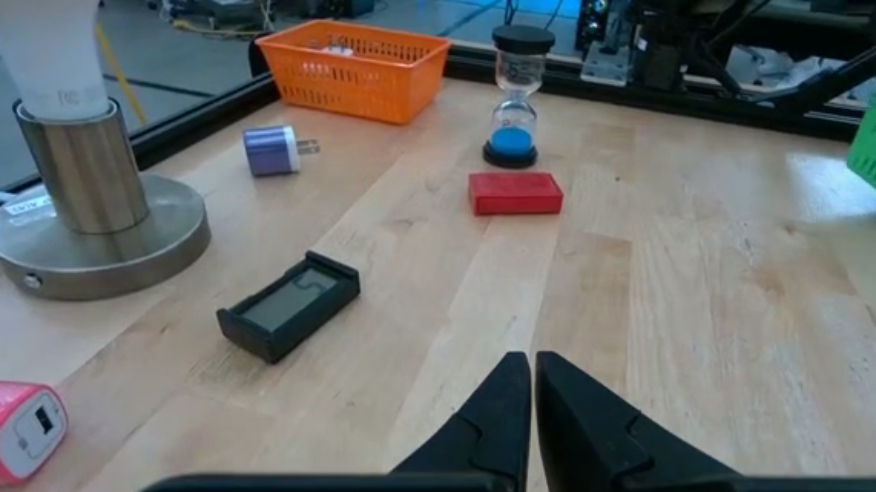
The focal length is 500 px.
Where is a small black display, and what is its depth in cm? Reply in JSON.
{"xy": [272, 321], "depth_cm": 23.1}
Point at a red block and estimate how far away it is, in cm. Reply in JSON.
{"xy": [503, 192], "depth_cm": 34.0}
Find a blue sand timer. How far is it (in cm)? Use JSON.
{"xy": [525, 43], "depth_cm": 34.7}
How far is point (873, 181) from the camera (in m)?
0.39
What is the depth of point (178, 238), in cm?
26.8
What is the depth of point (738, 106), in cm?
52.4
